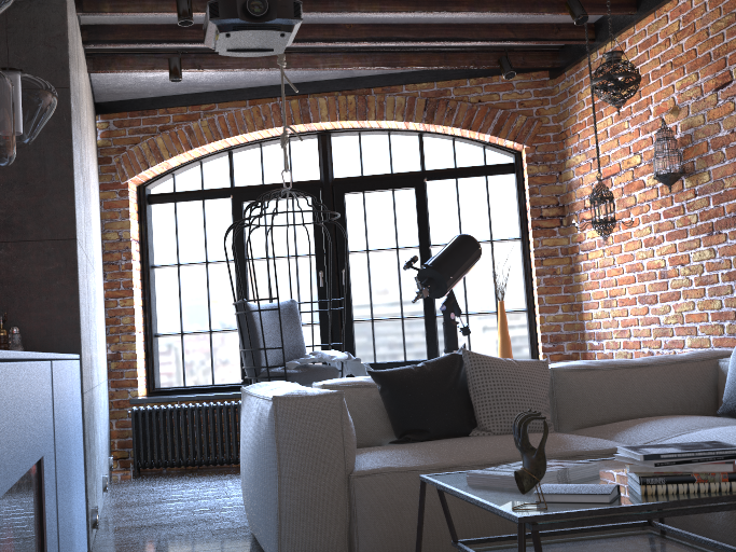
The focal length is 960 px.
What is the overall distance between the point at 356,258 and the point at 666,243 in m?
39.5

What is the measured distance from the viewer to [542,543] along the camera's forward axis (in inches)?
111

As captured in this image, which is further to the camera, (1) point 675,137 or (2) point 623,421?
(1) point 675,137

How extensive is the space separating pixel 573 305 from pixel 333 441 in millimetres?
3685

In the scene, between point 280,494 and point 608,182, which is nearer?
point 280,494

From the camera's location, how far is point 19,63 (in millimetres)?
4092

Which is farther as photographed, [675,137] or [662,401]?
[675,137]

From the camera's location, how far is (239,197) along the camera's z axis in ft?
23.6

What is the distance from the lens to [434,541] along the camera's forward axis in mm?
3409

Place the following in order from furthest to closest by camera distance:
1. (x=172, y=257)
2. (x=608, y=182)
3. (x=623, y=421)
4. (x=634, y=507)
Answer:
(x=172, y=257), (x=608, y=182), (x=623, y=421), (x=634, y=507)

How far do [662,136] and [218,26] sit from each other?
257 centimetres

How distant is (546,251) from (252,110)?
233cm

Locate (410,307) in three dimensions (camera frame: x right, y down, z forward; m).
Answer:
(1.94, 1.48, 44.71)

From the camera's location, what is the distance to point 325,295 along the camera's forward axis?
7.09 metres

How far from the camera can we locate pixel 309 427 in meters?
3.34

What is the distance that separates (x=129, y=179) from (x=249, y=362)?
231 cm

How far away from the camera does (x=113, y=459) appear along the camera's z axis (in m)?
6.87

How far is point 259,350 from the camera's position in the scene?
532 cm

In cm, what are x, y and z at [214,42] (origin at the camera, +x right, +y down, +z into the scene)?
(-69, -106, 427)

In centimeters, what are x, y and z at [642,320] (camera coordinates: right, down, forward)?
(163, 27, 581)

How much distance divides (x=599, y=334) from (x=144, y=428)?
3175 millimetres

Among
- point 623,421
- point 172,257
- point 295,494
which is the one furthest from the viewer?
point 172,257

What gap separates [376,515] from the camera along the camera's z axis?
3.37m
